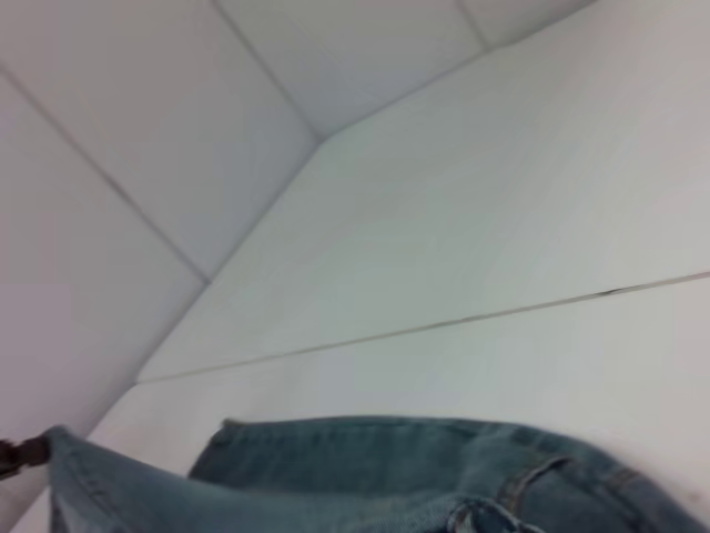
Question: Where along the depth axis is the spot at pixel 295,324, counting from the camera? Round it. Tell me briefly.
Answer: 73 cm, roughly.

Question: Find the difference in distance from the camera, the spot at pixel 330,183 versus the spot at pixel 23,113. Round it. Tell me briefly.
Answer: Depth difference is 18 cm.

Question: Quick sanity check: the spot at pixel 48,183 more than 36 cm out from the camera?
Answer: yes

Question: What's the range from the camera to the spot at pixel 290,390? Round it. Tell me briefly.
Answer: Somewhere near 62 cm.

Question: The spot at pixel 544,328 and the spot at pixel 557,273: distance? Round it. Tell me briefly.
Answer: The distance is about 5 cm.

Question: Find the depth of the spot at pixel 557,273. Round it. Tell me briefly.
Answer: Approximately 49 cm.

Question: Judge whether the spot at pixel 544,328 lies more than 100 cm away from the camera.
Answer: no

